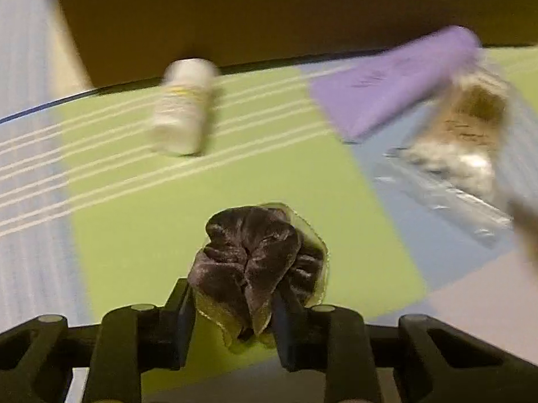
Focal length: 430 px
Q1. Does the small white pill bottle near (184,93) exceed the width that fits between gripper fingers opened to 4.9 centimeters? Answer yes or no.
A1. no

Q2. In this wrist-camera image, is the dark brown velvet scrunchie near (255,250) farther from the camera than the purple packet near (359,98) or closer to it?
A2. closer

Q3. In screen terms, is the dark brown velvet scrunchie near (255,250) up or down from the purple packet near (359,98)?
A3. down

